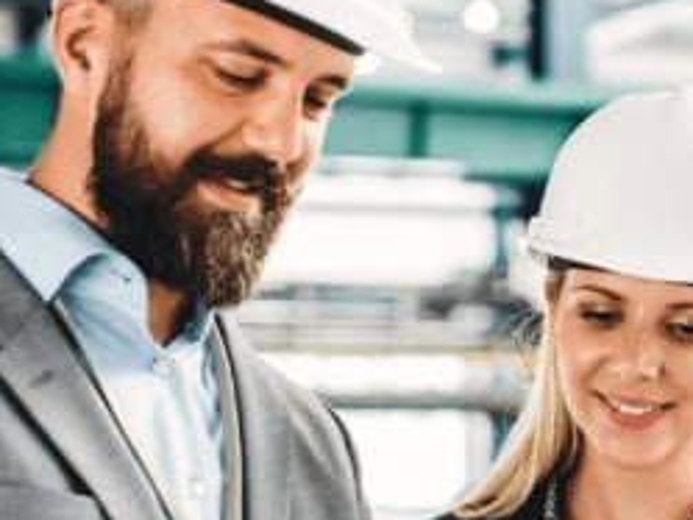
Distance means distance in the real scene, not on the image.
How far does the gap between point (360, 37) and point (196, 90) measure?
0.18 metres

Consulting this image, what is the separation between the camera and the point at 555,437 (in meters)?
2.76

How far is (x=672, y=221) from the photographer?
8.80 ft

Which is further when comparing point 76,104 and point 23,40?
point 23,40

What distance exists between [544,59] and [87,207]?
5.52 m

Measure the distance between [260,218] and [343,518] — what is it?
0.37m

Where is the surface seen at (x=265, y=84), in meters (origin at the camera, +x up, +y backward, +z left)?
(0.16, -1.89, 0.07)

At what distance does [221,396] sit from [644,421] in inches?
28.8

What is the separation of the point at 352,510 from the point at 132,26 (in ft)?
1.84

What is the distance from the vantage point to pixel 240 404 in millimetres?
2065

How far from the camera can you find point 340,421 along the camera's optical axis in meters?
2.23

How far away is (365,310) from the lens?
1157cm

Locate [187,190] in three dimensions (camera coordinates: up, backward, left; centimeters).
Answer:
(6, -187, 14)

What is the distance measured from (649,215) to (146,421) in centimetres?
98

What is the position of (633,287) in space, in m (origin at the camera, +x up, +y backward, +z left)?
(-0.04, -2.65, -0.37)

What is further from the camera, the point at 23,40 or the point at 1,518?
the point at 23,40

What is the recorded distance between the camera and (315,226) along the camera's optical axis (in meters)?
16.4

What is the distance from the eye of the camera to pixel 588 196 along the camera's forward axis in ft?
8.92

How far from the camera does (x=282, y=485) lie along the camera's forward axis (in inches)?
79.3

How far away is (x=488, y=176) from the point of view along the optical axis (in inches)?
261
